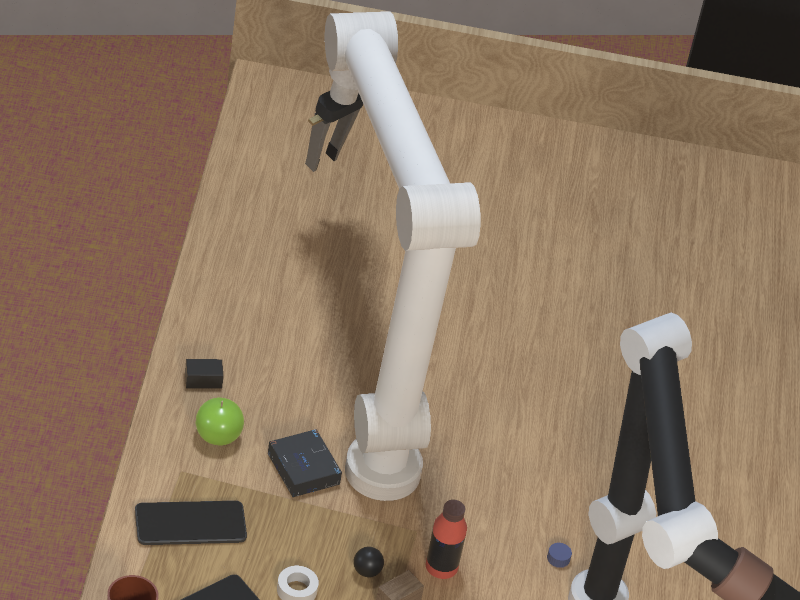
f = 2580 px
Q1. How far is the box at x=304, y=463 away from the spot at pixel x=288, y=573? In m, please. Tell me briefly.
A1. Looks like 0.20 m.

Q2. How far is the bottle at x=447, y=541 located from the spot at pixel x=139, y=536? In m, please. Answer in a sentence.
A2. I'd say 0.43 m.

Q3. What is the distance between the camera and the box at x=304, y=463? In m, please. Answer in a sentence.
A3. The depth is 3.70 m.

Q4. Tell me if the bottle at x=447, y=541 is nearer to the camera than 2 m.
A4. No

